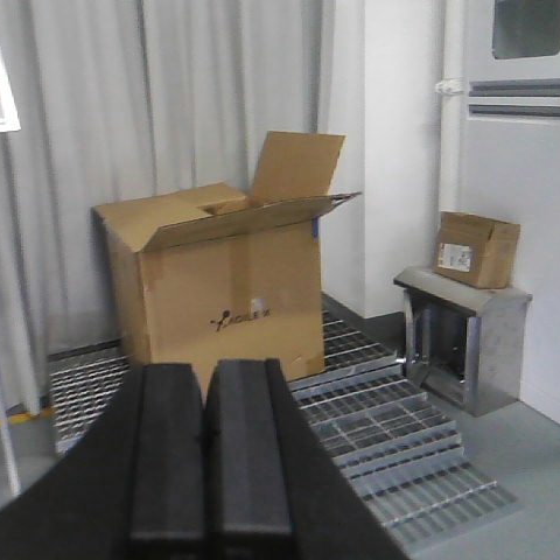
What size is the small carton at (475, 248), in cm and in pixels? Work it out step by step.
True size ≈ 20.5 cm
Opposite edges: (468, 284), (482, 217)
Apparent size = √((482 − 468)² + (284 − 217)²) = 68 px
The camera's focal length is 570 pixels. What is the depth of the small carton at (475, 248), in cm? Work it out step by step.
Distance from the camera = focal length × true size ÷ apparent size = 570 × 20.5 ÷ 68 = 171.8 cm
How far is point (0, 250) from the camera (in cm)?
177.8
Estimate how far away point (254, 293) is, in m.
1.490
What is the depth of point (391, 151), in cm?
203.7
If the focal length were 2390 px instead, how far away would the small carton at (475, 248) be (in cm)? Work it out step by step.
Distance from the camera = focal length × true size ÷ apparent size = 2390 × 20.5 ÷ 68 = 720.5 cm
